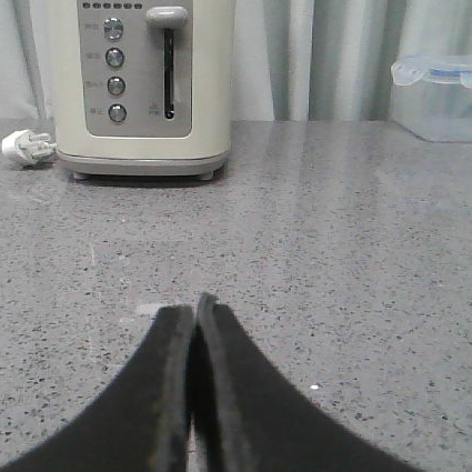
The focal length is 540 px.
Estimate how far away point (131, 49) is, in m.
0.403
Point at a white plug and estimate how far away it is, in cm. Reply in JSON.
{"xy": [27, 147], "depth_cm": 48.3}
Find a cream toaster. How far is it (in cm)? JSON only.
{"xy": [140, 73], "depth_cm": 41.0}
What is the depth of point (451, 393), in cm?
22.8
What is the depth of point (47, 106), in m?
0.675
